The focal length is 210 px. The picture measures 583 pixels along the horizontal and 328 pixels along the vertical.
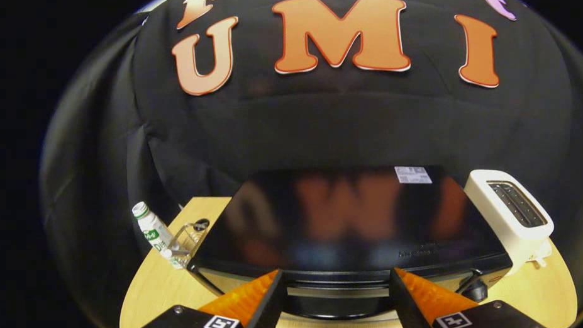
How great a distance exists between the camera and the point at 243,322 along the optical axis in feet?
0.224

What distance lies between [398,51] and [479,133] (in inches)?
13.95

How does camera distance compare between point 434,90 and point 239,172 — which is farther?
point 239,172

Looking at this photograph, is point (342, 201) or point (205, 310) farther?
point (342, 201)

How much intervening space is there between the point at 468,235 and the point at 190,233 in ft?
1.630

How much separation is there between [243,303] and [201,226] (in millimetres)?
388

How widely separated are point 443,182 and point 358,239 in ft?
0.477

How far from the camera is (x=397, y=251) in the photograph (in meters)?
0.127

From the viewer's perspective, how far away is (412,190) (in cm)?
19.7

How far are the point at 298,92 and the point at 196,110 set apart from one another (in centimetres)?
33.7

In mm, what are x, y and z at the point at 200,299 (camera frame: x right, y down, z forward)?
(-182, 258, 265)

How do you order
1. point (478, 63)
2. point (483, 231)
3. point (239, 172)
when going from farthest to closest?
1. point (239, 172)
2. point (478, 63)
3. point (483, 231)

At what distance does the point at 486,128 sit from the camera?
15.35 inches

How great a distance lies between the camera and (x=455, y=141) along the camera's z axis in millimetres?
447

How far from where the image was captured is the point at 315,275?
0.125 meters

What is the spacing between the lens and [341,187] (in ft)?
0.736

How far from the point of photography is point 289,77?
1.609 feet

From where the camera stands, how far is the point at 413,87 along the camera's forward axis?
1.381 feet

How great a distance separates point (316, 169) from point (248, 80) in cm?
39.7

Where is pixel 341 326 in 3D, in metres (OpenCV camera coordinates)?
(0.054, 0.248, 0.188)

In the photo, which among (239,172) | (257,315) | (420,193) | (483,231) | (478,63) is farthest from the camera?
(239,172)

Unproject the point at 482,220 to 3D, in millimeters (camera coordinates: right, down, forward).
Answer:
(181, 56, 126)

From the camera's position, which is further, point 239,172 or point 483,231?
point 239,172
